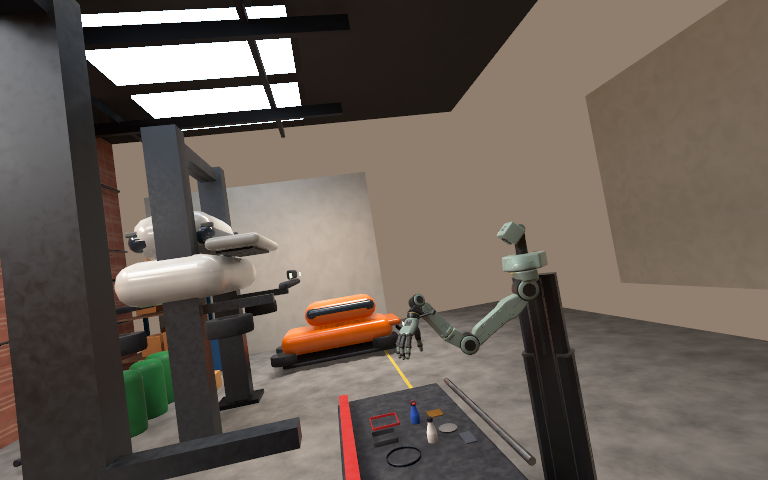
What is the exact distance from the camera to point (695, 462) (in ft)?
8.760

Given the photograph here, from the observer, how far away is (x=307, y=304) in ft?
31.224

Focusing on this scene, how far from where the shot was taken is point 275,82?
25.083 ft

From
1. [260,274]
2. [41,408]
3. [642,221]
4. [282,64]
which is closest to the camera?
[41,408]

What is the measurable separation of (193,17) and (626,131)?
10554mm

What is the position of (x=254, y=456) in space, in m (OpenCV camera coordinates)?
(-0.610, 1.020, 1.755)

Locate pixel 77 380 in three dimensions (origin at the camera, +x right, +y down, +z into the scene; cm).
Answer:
(-138.9, 63.7, 168.9)

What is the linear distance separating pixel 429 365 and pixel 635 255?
26.171 feet

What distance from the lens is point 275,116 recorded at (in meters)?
8.289

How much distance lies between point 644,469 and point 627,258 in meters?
9.705

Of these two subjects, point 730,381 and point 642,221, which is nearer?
point 730,381

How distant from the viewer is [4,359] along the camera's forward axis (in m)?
5.497

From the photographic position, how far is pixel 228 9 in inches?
211.73

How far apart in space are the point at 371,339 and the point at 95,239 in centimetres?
581.7

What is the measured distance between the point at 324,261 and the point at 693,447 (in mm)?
7925

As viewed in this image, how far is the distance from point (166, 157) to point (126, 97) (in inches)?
183.62

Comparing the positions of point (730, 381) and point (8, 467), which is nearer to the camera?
point (730, 381)

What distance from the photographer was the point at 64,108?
5.800 feet

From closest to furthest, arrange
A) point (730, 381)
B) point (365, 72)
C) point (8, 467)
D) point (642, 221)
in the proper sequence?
point (730, 381)
point (8, 467)
point (365, 72)
point (642, 221)

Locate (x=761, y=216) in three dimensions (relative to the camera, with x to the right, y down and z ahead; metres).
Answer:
(7.467, -0.465, 7.372)

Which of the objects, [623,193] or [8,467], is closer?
[8,467]

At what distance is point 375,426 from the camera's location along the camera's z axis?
217.1cm

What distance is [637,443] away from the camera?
9.865 ft
